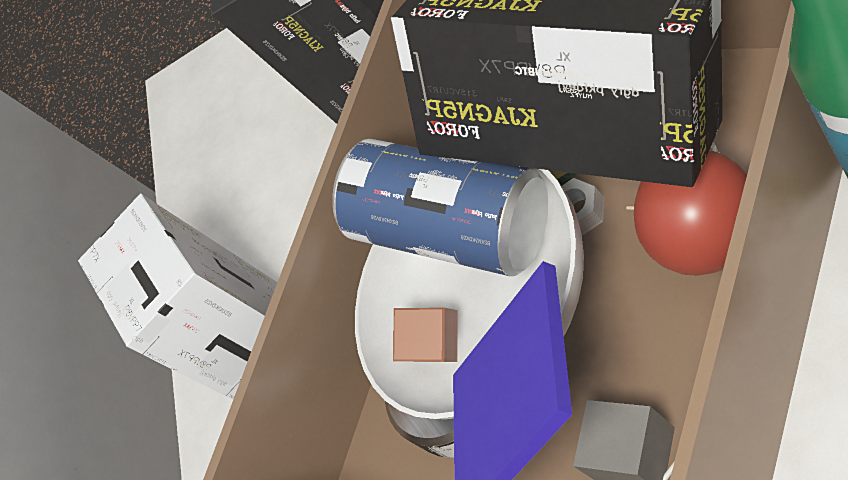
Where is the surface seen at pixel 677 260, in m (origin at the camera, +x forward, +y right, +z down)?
(0.686, 0.149, 0.012)

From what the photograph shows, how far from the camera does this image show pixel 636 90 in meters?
0.62

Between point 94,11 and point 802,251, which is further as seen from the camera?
point 94,11

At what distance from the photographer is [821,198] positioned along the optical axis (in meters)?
0.69

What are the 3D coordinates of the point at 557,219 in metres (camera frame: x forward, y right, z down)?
(0.721, 0.083, -0.013)

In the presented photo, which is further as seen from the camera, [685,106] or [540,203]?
[540,203]

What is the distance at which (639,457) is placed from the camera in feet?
2.15

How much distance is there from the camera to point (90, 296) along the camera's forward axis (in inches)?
43.09

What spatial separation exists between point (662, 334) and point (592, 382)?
5.4 cm

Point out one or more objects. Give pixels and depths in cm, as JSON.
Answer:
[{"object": "box", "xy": [179, 295], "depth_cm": 72.5}, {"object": "tile", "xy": [512, 385], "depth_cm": 61.3}]

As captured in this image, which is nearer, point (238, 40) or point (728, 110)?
point (728, 110)

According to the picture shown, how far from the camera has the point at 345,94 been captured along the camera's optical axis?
36.78 inches

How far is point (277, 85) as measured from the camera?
1.03 m

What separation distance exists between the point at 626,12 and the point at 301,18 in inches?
12.40

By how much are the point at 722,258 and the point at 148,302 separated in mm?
353

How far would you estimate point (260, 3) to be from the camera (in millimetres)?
841

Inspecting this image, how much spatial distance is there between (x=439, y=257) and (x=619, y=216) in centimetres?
14.1

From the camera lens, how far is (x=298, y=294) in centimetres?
75.9
